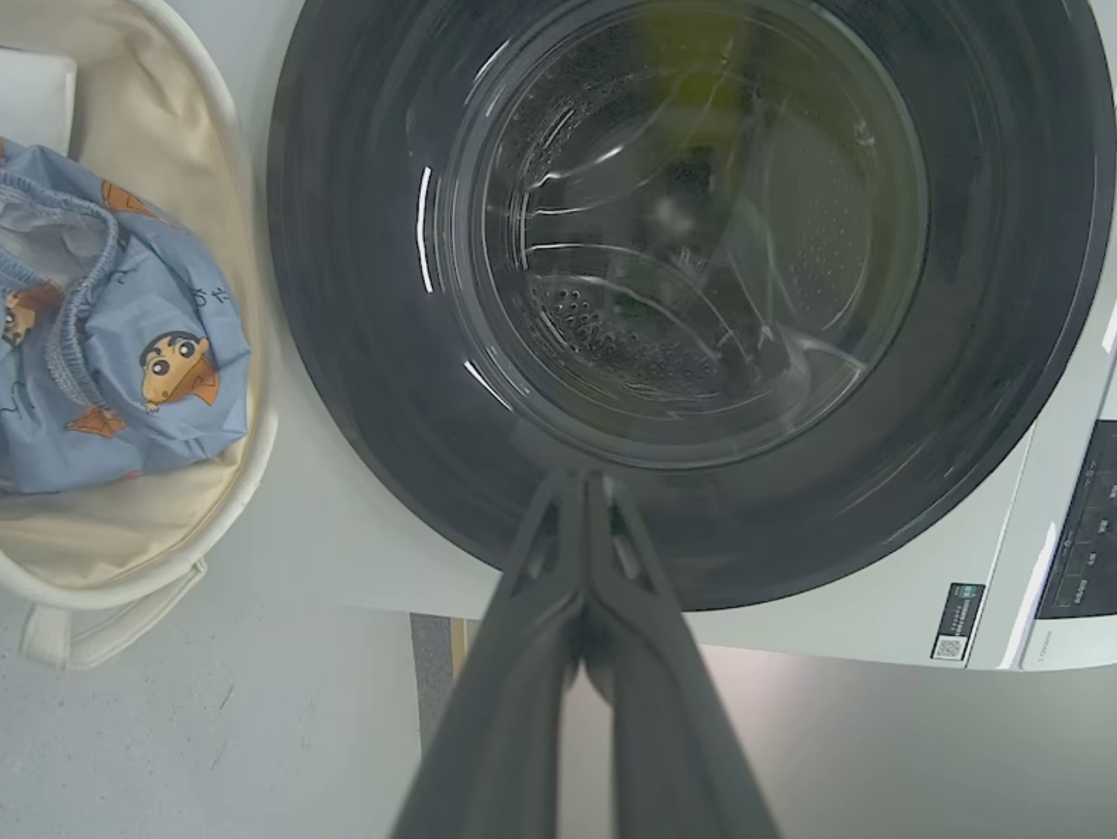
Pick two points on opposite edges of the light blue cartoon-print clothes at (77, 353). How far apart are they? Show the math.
True size ~ 18.1 cm
Endpoints: (56, 151), (92, 484)
Size in the image = sqrt((92 - 56)**2 + (484 - 151)**2) = 335 px
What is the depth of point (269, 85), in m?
0.43
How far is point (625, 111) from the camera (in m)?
0.44
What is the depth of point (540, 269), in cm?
48.2
